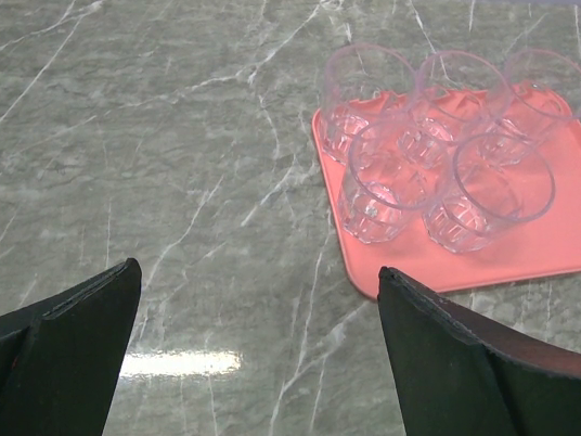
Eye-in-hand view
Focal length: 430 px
The straight-line distance between the tray at pixel column 580, row 233 and the point at column 447, row 16 is 32.1 centimetres.
When the point at column 130, row 5 and the tray at pixel column 580, row 233 are compared by distance to the camera, the closer is the tray at pixel column 580, row 233.
The distance from the camera to the point at column 501, row 366 is 7.0 centimetres.
The point at column 97, row 107 lies at roughly 44.2 centimetres from the camera.
The camera depth at the point at column 191, row 130 is 44.3 centimetres.
In this image, the depth of the point at column 524, row 296 is roughly 40.0 centimetres.
By my estimate, the point at column 447, row 16 is 56.5 centimetres from the camera.
The camera sees the point at column 207, row 53 at a depth of 49.2 centimetres.
